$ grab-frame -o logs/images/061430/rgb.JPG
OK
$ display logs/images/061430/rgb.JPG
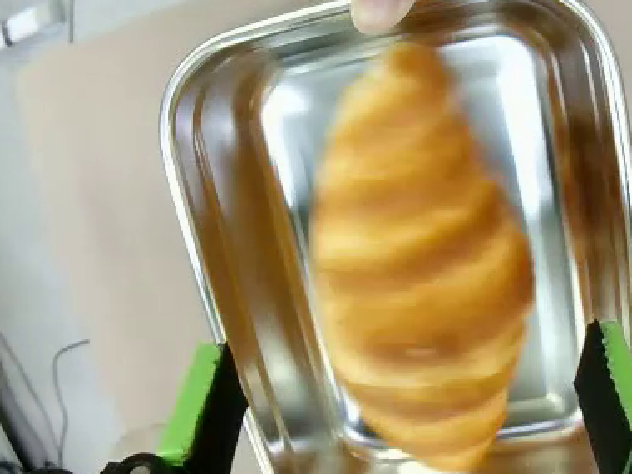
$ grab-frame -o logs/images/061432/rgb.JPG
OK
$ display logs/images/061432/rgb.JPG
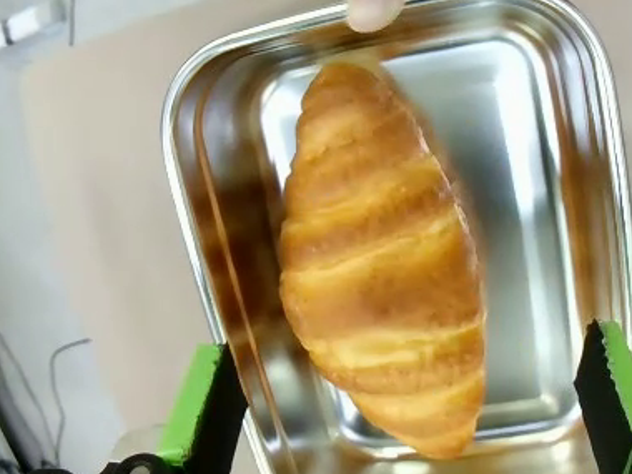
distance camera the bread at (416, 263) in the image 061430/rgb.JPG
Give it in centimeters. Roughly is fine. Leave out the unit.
16
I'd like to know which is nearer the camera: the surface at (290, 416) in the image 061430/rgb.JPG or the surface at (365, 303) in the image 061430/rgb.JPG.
surface at (365, 303) in the image 061430/rgb.JPG
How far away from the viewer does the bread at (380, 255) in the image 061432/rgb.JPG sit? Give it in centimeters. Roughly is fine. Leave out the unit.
18
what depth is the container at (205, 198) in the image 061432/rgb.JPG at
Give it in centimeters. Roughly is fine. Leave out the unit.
19
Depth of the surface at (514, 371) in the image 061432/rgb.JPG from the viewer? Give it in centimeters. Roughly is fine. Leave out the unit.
23
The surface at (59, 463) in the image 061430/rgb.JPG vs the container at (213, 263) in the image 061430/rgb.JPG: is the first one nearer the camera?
no
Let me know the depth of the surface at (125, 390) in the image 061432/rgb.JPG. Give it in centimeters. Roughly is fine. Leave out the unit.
28
